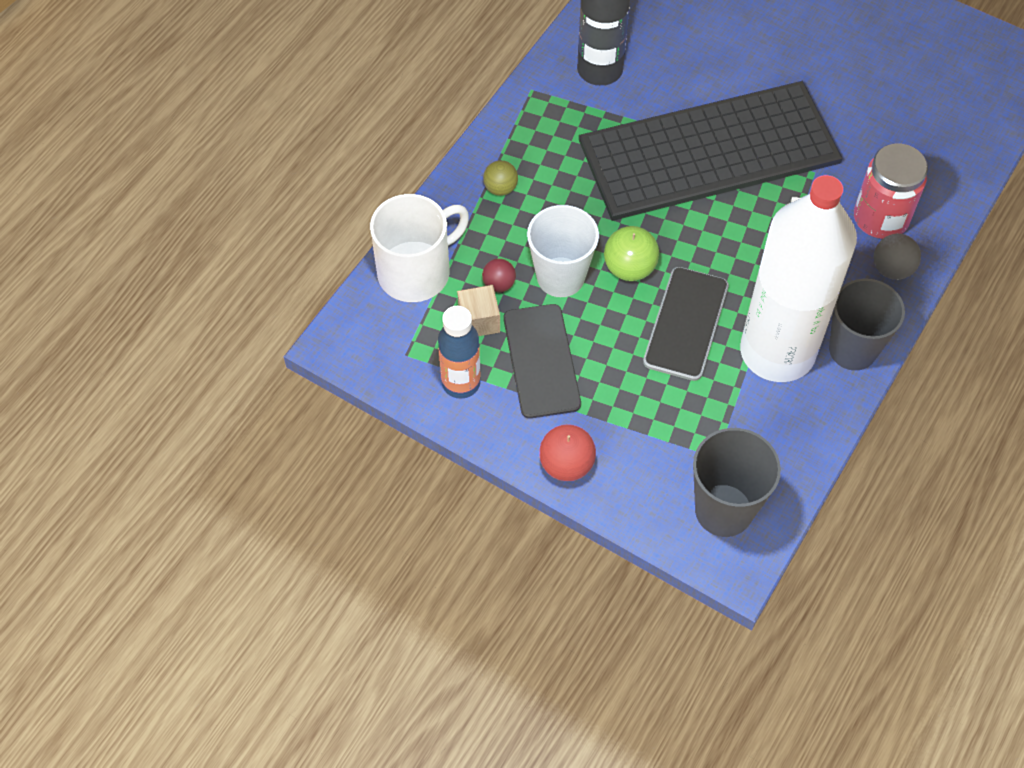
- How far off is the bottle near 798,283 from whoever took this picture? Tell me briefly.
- Somewhere near 5.0ft.
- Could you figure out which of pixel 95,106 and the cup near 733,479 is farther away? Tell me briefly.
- Pixel 95,106, I'd say.
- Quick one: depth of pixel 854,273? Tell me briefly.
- Depth: 5.9ft.
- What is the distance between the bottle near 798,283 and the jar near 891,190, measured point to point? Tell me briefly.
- About 0.9ft, straight-line.
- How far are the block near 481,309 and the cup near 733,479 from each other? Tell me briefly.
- Around 1.1ft, point to point.
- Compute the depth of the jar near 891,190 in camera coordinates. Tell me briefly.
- Somewhere near 5.7ft.
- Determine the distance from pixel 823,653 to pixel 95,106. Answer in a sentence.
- It comes to 5.6ft.
